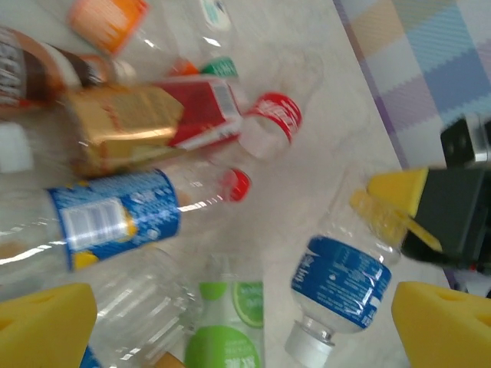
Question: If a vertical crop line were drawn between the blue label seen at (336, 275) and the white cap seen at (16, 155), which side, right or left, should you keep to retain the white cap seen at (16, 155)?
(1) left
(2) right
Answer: (1) left

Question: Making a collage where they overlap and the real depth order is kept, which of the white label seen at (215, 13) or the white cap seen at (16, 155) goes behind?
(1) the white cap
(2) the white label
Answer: (2) the white label

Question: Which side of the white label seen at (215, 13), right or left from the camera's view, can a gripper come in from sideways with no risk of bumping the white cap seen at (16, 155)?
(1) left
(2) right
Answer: (2) right

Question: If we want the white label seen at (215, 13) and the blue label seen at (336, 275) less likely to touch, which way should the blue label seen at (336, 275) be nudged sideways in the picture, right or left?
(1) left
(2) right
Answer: (2) right

